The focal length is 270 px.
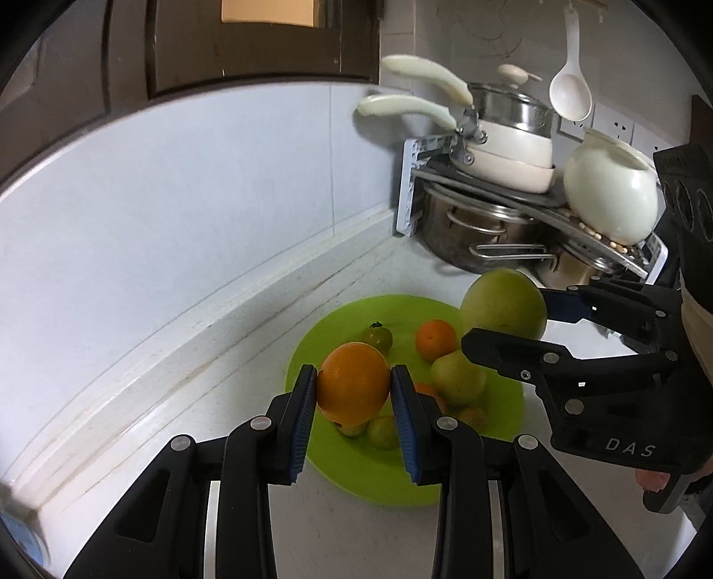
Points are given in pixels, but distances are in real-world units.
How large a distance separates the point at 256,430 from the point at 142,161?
202 mm

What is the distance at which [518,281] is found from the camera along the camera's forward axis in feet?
0.395

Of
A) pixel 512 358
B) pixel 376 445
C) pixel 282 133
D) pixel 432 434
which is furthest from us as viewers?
pixel 282 133

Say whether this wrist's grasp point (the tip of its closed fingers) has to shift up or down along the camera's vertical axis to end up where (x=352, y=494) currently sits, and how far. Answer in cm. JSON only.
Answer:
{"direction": "down", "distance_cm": 10.1}

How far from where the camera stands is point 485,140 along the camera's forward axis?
0.283m

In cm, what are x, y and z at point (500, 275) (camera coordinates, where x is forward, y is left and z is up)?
(12.6, -7.6, 1.4)

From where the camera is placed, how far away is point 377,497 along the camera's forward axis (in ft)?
0.514

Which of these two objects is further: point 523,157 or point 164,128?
point 523,157

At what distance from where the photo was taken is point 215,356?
26.5 cm

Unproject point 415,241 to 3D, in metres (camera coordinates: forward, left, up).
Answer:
(0.445, -0.104, 0.102)

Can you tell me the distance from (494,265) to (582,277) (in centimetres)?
15.0

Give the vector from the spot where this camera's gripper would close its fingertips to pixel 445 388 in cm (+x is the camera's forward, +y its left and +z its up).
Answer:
(7.4, -7.4, -3.5)

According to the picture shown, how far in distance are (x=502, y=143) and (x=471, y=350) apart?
0.307m

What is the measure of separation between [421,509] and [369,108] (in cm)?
39.2

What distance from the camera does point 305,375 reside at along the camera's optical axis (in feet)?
0.355

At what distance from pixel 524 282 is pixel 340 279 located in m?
0.270

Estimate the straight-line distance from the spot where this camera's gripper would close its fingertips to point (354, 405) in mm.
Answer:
28

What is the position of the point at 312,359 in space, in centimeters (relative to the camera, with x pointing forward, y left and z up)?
(25.0, 3.8, -5.3)

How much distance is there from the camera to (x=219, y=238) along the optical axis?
22.8 centimetres

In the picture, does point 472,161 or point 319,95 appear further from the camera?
point 472,161

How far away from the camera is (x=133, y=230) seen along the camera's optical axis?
0.156 metres

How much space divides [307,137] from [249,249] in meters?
0.133

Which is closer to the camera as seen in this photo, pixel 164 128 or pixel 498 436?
pixel 164 128

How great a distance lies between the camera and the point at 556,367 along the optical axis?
78 millimetres

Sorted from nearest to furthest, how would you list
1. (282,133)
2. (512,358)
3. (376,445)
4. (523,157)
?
(512,358) → (376,445) → (282,133) → (523,157)

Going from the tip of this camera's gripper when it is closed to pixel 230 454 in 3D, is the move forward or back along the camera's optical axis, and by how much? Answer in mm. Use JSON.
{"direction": "back", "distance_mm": 71}

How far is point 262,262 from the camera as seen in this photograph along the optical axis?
11.28 inches
